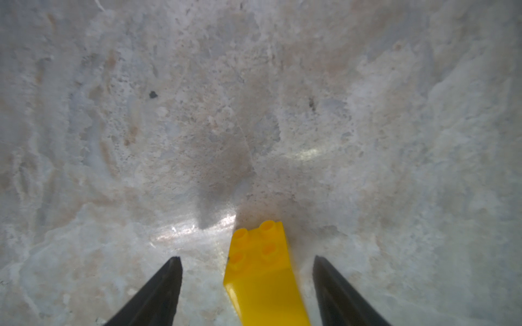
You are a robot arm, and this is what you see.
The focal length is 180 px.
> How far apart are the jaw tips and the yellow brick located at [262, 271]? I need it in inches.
0.7
